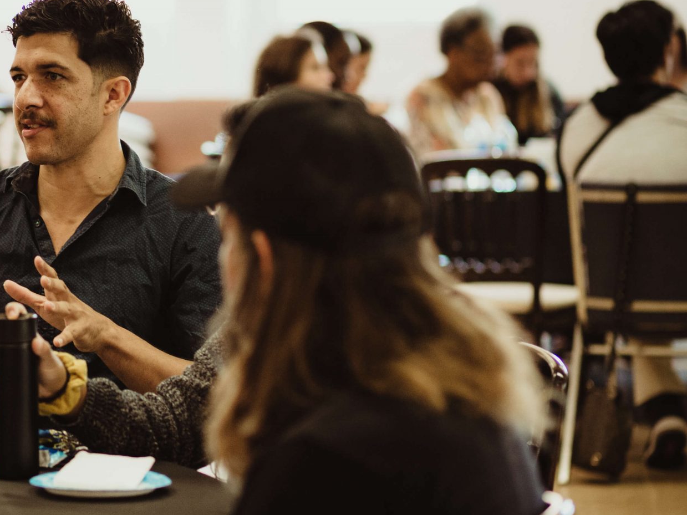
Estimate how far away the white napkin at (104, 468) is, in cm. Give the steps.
Edge pixels: (58, 470), (144, 475)
True size ~ 10.6 cm
Size in pixels = sqrt((144 - 58)**2 + (475 - 470)**2) = 86 px
Focal length ~ 3110 px
Distance = focal length * true size / size in pixels = 3110 * 10.6 / 86 = 383.3 cm
